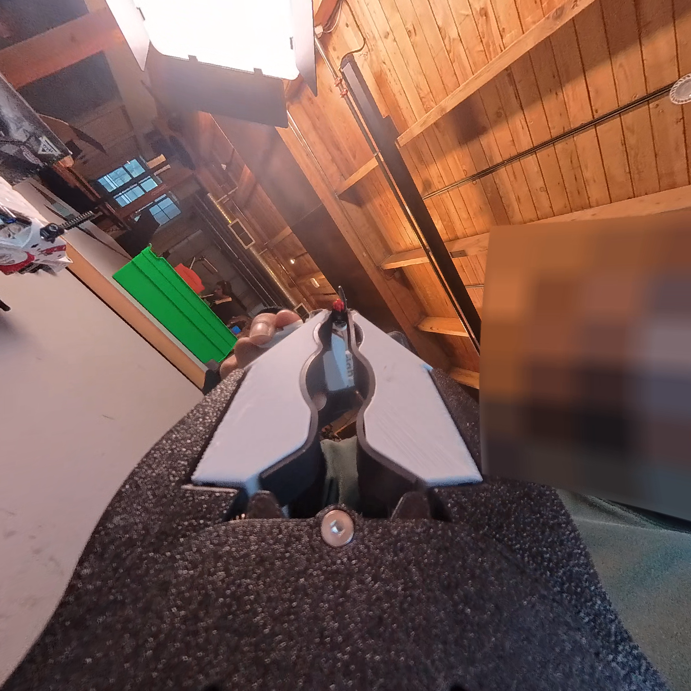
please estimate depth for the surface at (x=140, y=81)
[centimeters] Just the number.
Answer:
396.8
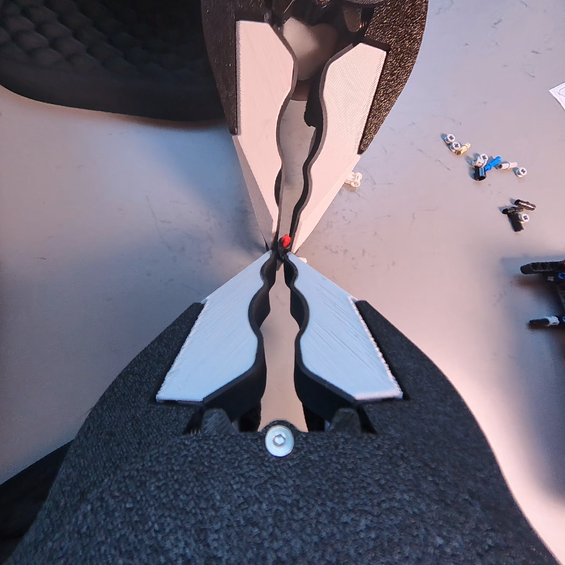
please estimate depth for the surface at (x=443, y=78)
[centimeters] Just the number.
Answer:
23.4
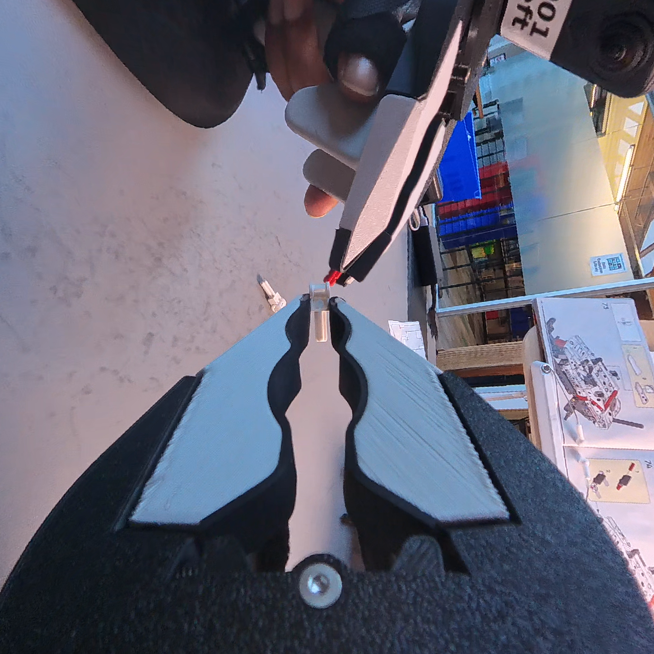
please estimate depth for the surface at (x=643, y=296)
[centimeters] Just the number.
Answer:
421.4
